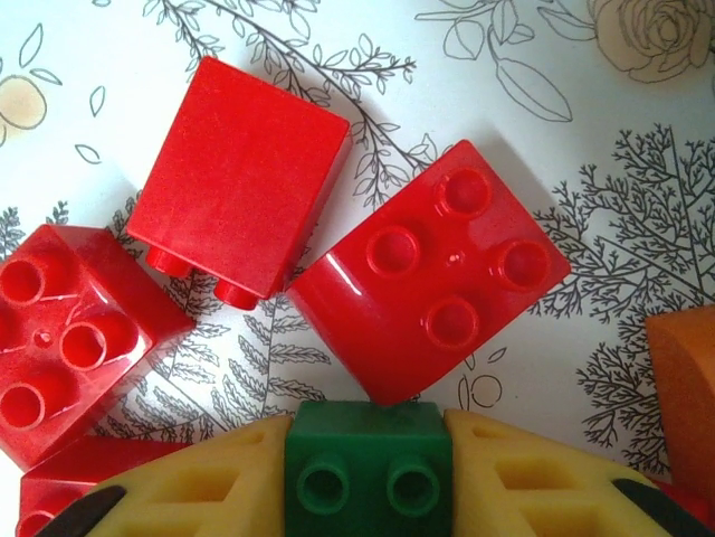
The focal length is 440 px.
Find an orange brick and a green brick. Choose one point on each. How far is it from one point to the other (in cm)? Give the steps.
Orange brick: at (684, 380), depth: about 8.8 cm
Green brick: at (369, 448), depth: about 7.9 cm
Offset in the image plane: about 6.5 cm
Depth offset = 8.8 - 7.9 = 0.9 cm
Distance = sqrt(offset in the image plane^2 + depth offset^2) = sqrt(6.5^2 + 0.9^2) = 6.6 cm
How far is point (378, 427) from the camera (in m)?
0.083
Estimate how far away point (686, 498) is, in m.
0.088
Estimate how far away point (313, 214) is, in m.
0.088
